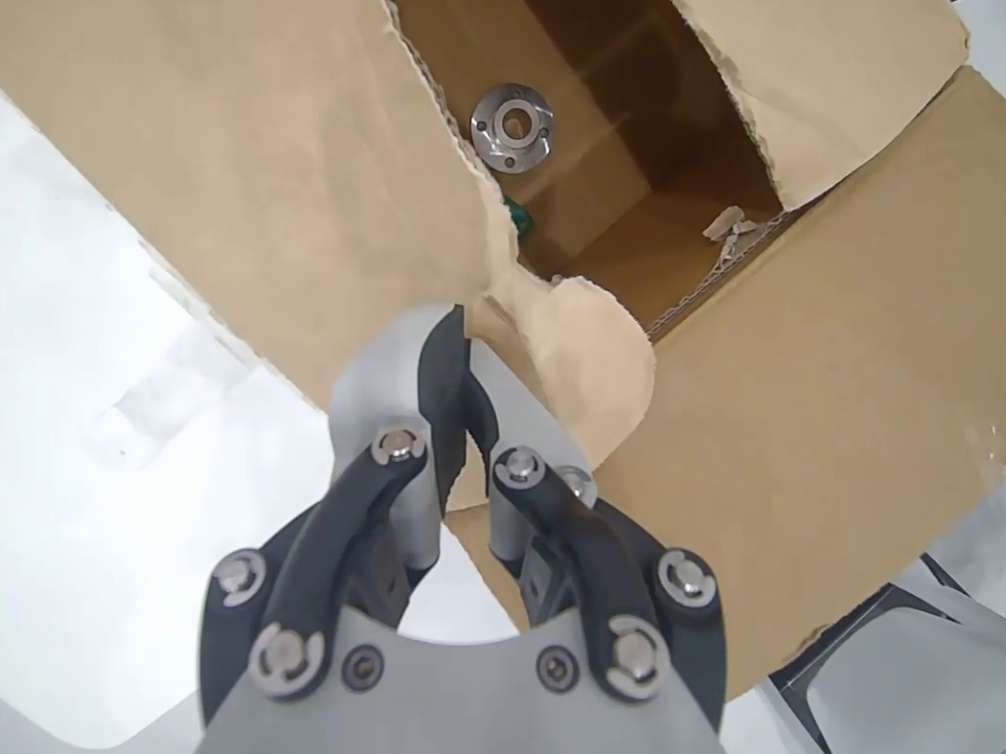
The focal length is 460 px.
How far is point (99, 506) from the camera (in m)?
0.33
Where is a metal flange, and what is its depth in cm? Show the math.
Pixel: (513, 125)
Endpoints: (511, 83), (511, 174)
Size in pixels = 174 − 83 = 91 px
True size ≈ 5.8 cm
Depth = focal length × true size ÷ size in pixels = 460 × 5.8 ÷ 91 = 29.3 cm
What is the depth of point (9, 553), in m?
0.33
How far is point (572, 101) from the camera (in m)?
0.31
